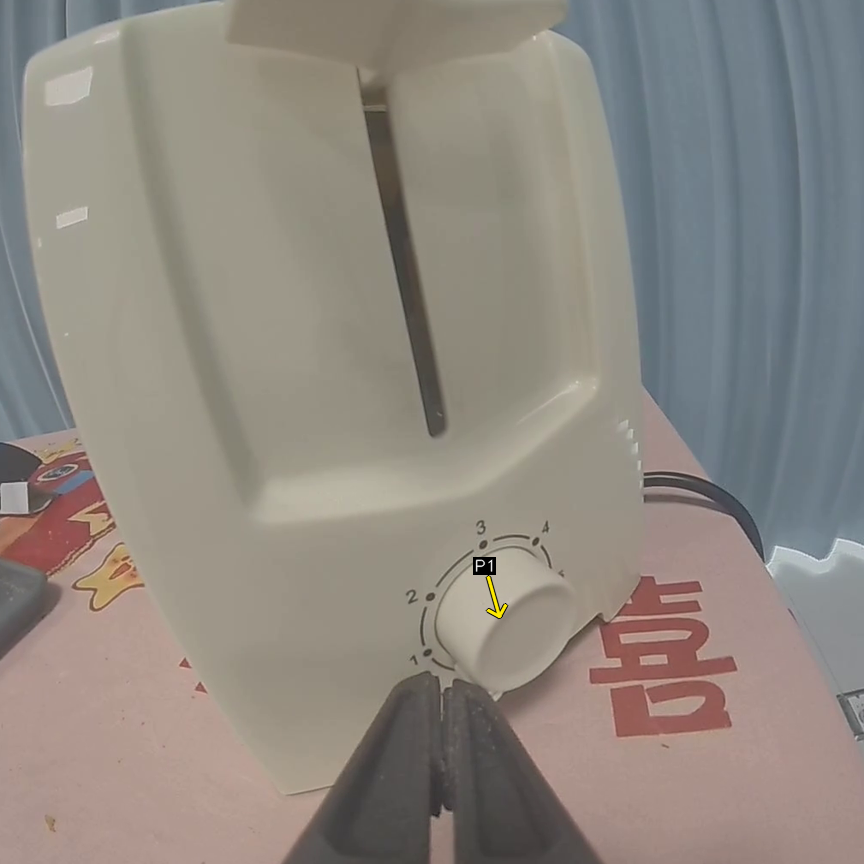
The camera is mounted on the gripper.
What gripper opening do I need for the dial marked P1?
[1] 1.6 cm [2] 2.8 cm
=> [2]
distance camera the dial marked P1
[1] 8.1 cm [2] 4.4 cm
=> [1]
